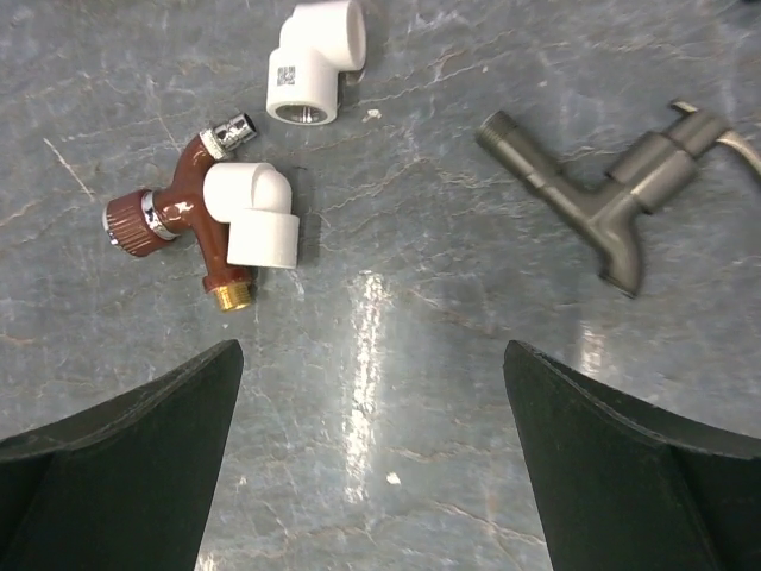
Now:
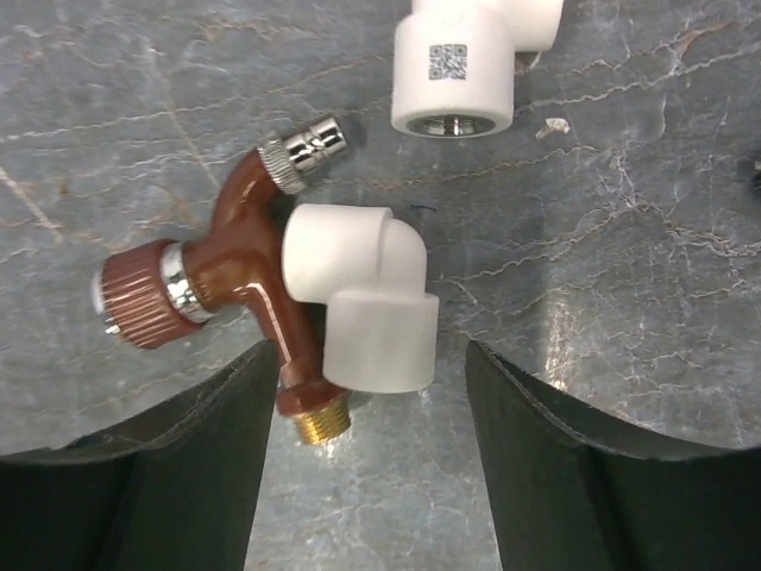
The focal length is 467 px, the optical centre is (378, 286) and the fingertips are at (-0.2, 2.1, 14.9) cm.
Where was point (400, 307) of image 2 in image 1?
[265, 216]
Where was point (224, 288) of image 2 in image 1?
[176, 216]
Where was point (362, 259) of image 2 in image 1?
[245, 190]
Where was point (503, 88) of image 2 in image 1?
[319, 90]
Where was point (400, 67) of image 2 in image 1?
[268, 81]
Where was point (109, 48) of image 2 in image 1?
[128, 82]
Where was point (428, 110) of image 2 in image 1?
[278, 102]
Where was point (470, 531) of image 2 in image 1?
[327, 380]
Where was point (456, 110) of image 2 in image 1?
[291, 101]
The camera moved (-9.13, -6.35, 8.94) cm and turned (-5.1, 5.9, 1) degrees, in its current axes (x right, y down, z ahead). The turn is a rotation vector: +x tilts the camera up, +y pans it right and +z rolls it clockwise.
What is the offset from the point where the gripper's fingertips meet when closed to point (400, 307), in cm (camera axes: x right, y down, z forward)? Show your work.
In image 1: (265, 216)
Lens distortion: small
With the camera's turn undone = (265, 216) rotated by (5.1, -5.9, -1) degrees = (208, 172)
Disparity in x = 208 - 400 = -192 px
Pixels from centre = 208 - 378 = -170 px
Depth = (focal length * move right - pixels from centre * move ahead) / disparity = (467 * (-9.13) - (-170) * 8.94) / (-192) = (-4263.71 - (-1519.8)) / (-192) = -2743.91 / (-192) = 14.3 cm
Right of the camera = (x - centre x) * depth / focal length = (400 - 378) * 14.3 / 467 = 0.7 cm
Down from the camera = (y - centre y) * depth / focal length = (307 - 286) * 14.3 / 467 = 0.6 cm
From the fingertips = (right, down, depth) - fingertips = (0.7, 0.6, 14.3) - (-0.2, 2.1, 14.9) = (0.9, -1.5, -0.6) cm
If I closed now, would that point be between the fingertips? maybe
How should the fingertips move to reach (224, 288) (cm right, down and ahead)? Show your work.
In image 1: (176, 216)
Lens distortion: small
With the camera's turn undone = (176, 216) rotated by (5.1, -5.9, -1) degrees = (110, 172)
Disparity in y = 172 - 288 = -116 px
Pixels from centre = 172 - 286 = -114 px
Depth = (focal length * move down - pixels from centre * move ahead) / disparity = (467 * (-6.35) - (-114) * 8.94) / (-116) = (-2965.45 - (-1019.16)) / (-116) = -1946.29 / (-116) = 16.8 cm
Right of the camera = (x - centre x) * depth / focal length = (224 - 378) * 16.8 / 467 = -5.5 cm
Down from the camera = (y - centre y) * depth / focal length = (288 - 286) * 16.8 / 467 = 0.1 cm
From the fingertips = (right, down, depth) - fingertips = (-5.5, 0.1, 16.8) - (-0.2, 2.1, 14.9) = (-5.3, -2.0, 1.9) cm
If I closed now, would that point be between the fingertips? no
